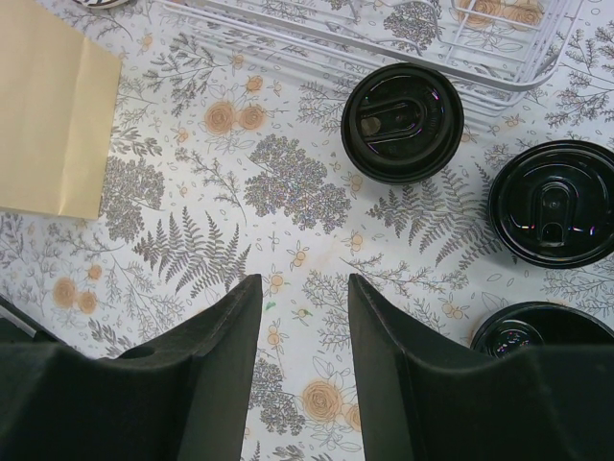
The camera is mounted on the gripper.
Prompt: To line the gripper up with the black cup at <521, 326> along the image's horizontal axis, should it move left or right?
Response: right

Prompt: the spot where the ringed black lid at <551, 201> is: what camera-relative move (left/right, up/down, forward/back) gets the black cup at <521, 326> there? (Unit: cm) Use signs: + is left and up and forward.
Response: -0.2, 10.0, -3.5

